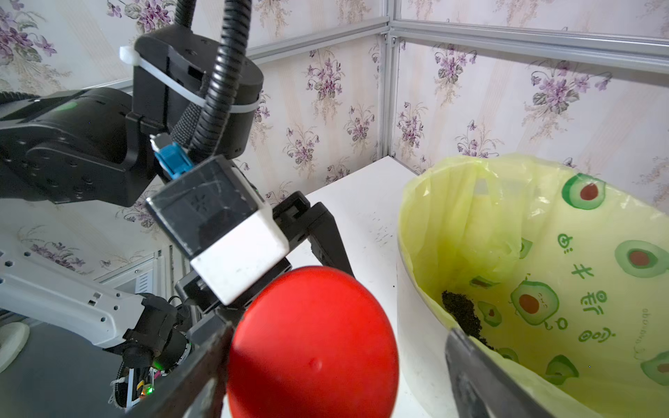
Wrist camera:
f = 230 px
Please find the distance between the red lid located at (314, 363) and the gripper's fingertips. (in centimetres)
1.8 centimetres.
